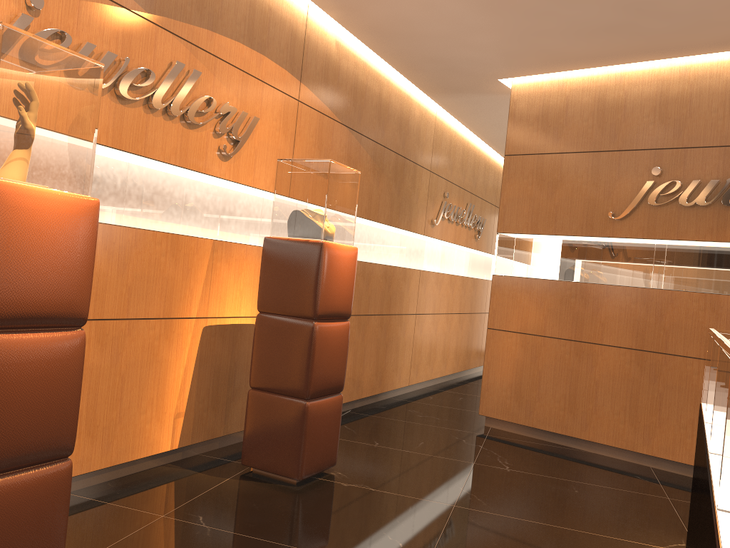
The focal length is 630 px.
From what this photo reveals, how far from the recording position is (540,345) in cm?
572

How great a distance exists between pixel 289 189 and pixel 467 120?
427cm

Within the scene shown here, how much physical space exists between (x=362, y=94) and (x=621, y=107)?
2.25 m

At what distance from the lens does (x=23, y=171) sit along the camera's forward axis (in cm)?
213

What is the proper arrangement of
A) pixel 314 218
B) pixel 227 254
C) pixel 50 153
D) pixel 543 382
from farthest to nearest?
pixel 543 382 > pixel 227 254 > pixel 314 218 > pixel 50 153

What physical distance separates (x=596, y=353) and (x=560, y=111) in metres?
2.19

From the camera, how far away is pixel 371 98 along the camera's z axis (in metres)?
5.89

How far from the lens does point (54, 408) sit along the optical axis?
226 cm

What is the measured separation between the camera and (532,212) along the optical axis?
585cm

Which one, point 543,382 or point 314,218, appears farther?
point 543,382

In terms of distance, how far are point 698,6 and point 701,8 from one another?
2.1 inches

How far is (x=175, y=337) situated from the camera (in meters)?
3.91

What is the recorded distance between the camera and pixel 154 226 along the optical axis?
368cm

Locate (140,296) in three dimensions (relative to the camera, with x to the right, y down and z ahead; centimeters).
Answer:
(-129, 13, 363)

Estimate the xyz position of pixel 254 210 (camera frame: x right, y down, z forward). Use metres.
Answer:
(-0.79, -0.45, 4.49)

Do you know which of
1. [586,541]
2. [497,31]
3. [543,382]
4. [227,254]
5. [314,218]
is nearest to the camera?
[586,541]

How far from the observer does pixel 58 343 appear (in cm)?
226

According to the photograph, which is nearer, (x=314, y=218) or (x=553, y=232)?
(x=314, y=218)

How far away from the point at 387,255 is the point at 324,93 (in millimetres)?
1946

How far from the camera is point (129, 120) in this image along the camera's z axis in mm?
3450

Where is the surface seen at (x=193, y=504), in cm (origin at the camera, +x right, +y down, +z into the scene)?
(-92, 123, 339)

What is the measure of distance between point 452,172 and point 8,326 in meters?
6.47

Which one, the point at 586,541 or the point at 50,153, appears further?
the point at 586,541
